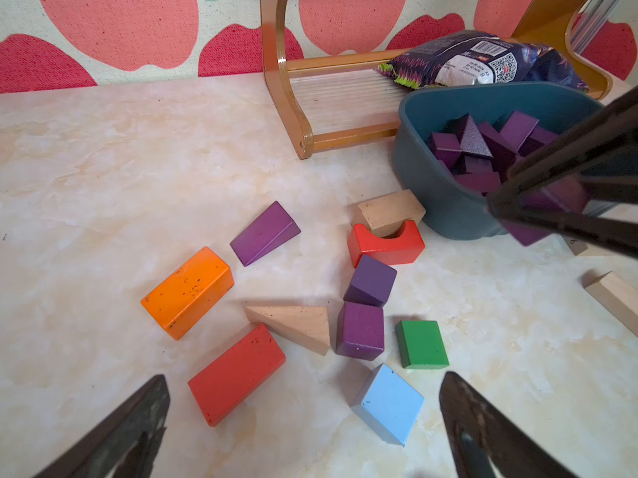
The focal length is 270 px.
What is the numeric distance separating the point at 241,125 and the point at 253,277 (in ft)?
0.685

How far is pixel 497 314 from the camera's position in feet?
0.794

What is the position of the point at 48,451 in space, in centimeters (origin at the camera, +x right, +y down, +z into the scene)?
(-16.7, 12.3, 15.6)

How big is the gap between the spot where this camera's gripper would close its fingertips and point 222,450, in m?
0.119

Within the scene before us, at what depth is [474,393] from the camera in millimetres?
84

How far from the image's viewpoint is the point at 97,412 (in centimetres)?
16.9

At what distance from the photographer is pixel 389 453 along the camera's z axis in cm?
18.1

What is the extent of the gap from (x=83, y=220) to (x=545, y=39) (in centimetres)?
71.9

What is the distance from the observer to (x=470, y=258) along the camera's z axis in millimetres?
270

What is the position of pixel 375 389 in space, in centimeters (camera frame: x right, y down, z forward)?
(3.5, 8.8, 17.2)

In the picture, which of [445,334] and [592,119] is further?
[445,334]

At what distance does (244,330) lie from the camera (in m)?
0.208

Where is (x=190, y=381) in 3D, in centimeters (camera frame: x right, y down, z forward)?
(-8.5, 8.7, 17.2)

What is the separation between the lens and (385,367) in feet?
0.587

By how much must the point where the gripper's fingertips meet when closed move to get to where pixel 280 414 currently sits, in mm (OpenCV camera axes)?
(-20, 63, 87)

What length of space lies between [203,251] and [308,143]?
16.0 cm

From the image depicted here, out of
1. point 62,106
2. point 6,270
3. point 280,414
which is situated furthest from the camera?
point 62,106

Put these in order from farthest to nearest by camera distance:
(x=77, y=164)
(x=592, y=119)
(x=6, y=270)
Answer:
(x=77, y=164) → (x=6, y=270) → (x=592, y=119)

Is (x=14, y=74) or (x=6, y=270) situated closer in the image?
(x=6, y=270)

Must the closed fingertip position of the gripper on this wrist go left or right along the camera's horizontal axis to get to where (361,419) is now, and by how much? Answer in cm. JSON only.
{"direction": "right", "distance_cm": 3.5}

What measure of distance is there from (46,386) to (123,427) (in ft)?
0.572

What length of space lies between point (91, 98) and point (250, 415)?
16.65 inches

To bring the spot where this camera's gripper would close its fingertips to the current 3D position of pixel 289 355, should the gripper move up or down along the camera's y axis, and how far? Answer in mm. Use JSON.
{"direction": "down", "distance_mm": 34}

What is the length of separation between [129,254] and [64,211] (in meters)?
0.088

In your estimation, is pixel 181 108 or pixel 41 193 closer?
pixel 41 193

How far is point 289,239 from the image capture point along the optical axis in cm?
25.8

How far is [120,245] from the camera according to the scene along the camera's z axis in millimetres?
233
